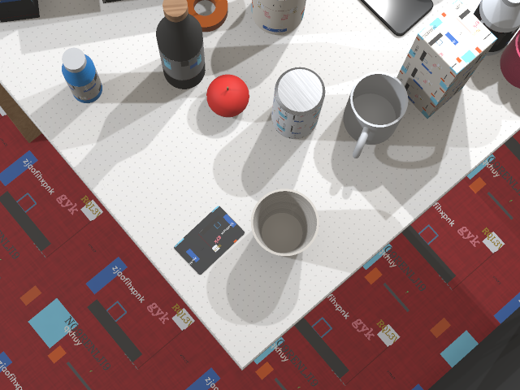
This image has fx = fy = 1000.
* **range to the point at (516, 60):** 1.38 meters
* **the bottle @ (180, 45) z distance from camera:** 1.27 meters
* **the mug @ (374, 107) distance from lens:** 1.42 meters
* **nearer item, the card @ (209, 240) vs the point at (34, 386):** the card @ (209, 240)
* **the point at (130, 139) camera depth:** 1.41 meters
